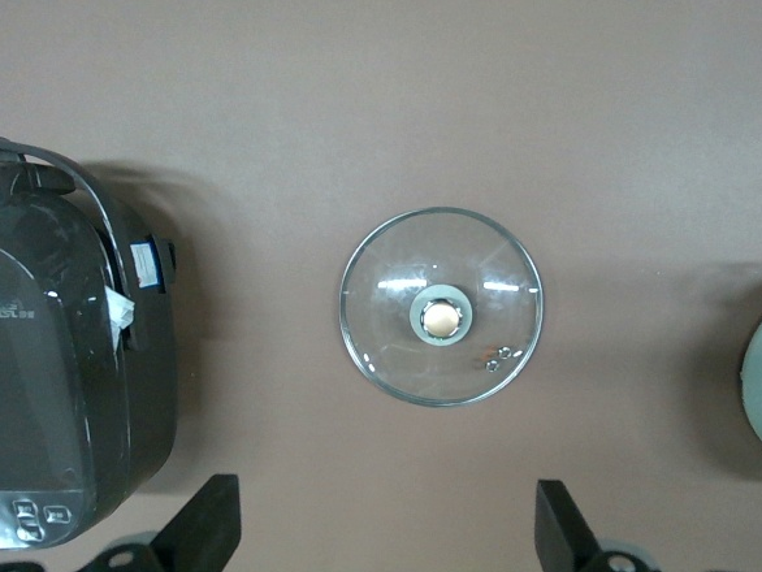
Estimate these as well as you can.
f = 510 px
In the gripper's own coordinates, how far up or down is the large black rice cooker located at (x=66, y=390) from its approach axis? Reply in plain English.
The gripper should go 0.026 m down.
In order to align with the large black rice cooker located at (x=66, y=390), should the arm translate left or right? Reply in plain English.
Left, as far as I can tell.
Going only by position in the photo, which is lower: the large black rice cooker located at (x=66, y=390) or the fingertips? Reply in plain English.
In the photo, the fingertips appear lower than the large black rice cooker located at (x=66, y=390).
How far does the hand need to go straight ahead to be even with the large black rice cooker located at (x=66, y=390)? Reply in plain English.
Still 0.266 m.
